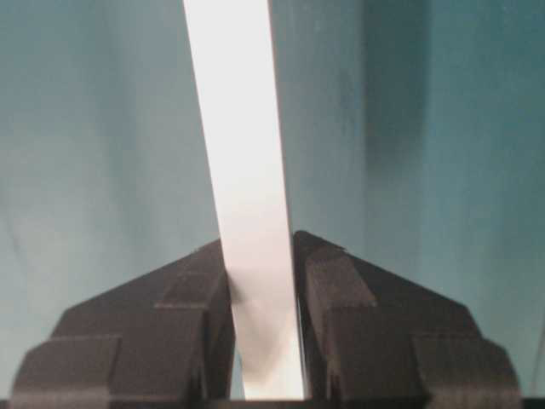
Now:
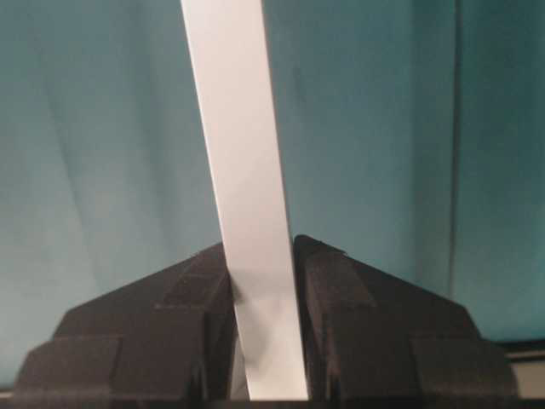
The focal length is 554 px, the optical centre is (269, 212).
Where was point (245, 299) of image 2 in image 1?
moved
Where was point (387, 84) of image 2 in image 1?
[485, 92]
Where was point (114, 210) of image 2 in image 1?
[73, 256]
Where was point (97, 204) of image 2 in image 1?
[48, 248]
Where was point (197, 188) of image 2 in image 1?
[191, 232]
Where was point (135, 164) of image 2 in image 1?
[102, 195]
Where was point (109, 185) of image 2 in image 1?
[64, 223]
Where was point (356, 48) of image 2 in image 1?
[443, 34]
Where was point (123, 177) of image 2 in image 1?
[85, 213]
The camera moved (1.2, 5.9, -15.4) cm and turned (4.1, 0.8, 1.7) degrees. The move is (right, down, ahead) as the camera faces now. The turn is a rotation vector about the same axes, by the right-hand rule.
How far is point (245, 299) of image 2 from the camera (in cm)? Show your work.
In image 1: it moved, so can't triangulate
Depth by eye: about 12.5 cm
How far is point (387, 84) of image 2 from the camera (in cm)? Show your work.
In image 1: (485, 92)
Lens distortion: small
With the camera's turn undone = (485, 92) rotated by (-4.1, -0.8, -1.7) degrees = (470, 127)
Disparity in x = 470 - 387 = 83 px
Pixels from centre = 470 - 269 = 201 px
Depth = (focal length * move right - pixels from centre * move ahead) / disparity = (554 * 1.2 - 201 * (-15.4)) / 83 = (664.8 - (-3095.4)) / 83 = 3760.2 / 83 = 45.3 cm
